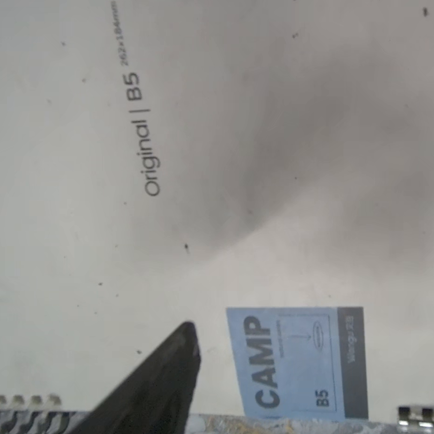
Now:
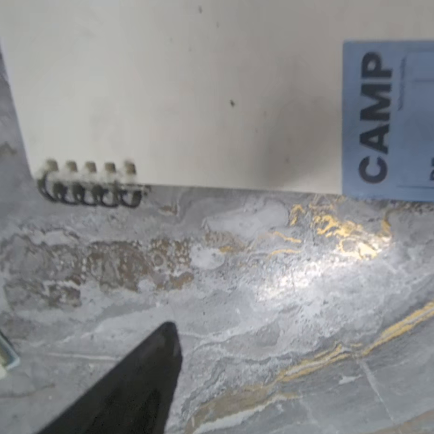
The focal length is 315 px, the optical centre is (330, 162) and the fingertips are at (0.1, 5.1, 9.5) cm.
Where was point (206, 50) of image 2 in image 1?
[108, 311]
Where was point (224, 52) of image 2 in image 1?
[124, 314]
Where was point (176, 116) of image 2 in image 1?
[90, 359]
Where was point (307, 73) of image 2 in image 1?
[199, 330]
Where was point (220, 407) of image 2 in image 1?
out of view
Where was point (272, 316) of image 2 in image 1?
out of view
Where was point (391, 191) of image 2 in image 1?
[286, 414]
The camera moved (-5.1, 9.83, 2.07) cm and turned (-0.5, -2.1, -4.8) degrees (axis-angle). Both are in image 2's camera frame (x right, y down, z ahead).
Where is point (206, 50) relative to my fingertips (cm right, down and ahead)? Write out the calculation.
Same point in image 1: (108, 311)
Lens distortion: small
Without the rotation = (108, 311) rotated by (0.5, 2.1, 4.8) degrees = (115, 286)
Disparity in y = 286 - 50 = 236 px
Pixels from centre = 286 - 162 = 124 px
Depth = (focal length * move down - pixels from centre * move ahead) / disparity = (315 * 9.83 - 124 * 2.07) / 236 = (3096.45 - 256.68) / 236 = 2839.77 / 236 = 12.0 cm
Right of the camera ~ -4.7 cm
Down from the camera ~ -4.0 cm
From the fingertips = (right, down, depth) - fingertips = (-4.7, -4.0, 12.0) - (0.1, 5.1, 9.5) = (-4.8, -9.1, 2.5) cm
Would closing now pinch that exact spot? no
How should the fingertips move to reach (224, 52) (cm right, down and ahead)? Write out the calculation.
Same point in image 1: (124, 314)
Lens distortion: small
Without the rotation = (124, 314) rotated by (0.5, 2.1, 4.8) degrees = (129, 290)
Disparity in y = 290 - 52 = 238 px
Pixels from centre = 290 - 162 = 128 px
Depth = (focal length * move down - pixels from centre * move ahead) / disparity = (315 * 9.83 - 128 * 2.07) / 238 = (3096.45 - 264.96) / 238 = 2831.49 / 238 = 11.9 cm
Right of the camera ~ -4.0 cm
Down from the camera ~ -3.9 cm
From the fingertips = (right, down, depth) - fingertips = (-4.0, -3.9, 11.9) - (0.1, 5.1, 9.5) = (-4.1, -9.0, 2.4) cm
Would closing now pinch that exact spot? no
